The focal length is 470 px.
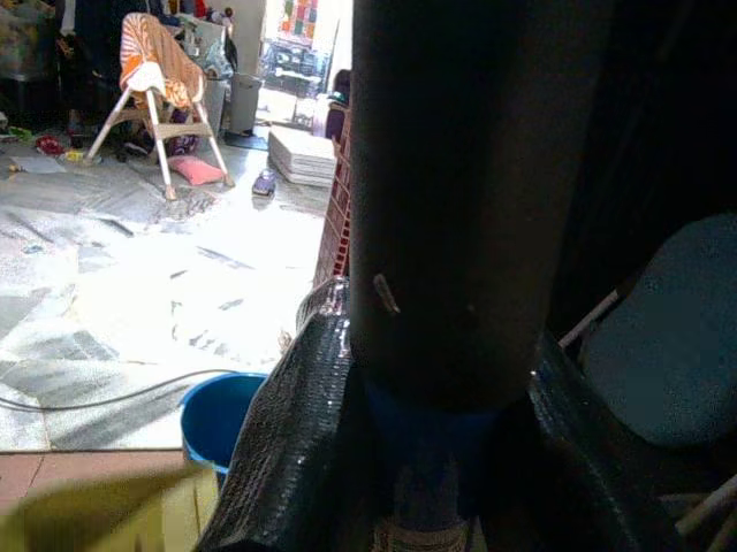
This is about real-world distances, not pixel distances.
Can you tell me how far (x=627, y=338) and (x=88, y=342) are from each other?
1.343m

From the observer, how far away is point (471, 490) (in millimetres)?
68

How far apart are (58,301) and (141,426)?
0.603 meters

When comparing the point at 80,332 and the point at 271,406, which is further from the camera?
the point at 80,332

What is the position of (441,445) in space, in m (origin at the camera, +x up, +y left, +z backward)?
(-0.023, -0.010, -0.062)

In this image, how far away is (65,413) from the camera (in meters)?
1.088

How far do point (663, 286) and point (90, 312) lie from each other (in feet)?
4.947

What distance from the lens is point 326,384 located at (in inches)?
2.41

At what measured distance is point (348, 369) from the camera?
64 mm

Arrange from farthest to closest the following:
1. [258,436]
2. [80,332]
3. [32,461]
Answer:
[80,332] > [32,461] > [258,436]

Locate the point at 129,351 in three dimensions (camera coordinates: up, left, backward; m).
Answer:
(-0.227, 0.670, -1.315)

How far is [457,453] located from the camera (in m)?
0.063

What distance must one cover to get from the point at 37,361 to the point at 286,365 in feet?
4.703

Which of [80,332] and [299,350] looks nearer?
[299,350]

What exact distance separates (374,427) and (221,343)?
1.458 metres

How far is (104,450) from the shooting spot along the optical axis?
3.365 ft

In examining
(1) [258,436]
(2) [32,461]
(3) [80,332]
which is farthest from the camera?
(3) [80,332]

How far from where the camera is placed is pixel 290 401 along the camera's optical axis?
5.9 centimetres

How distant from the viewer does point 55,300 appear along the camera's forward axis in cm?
144.5

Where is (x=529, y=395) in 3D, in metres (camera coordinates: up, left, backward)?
(-0.016, -0.021, -0.061)

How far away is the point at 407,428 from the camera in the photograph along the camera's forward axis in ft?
0.203

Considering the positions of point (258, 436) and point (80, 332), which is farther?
point (80, 332)

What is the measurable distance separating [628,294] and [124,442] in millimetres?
1121
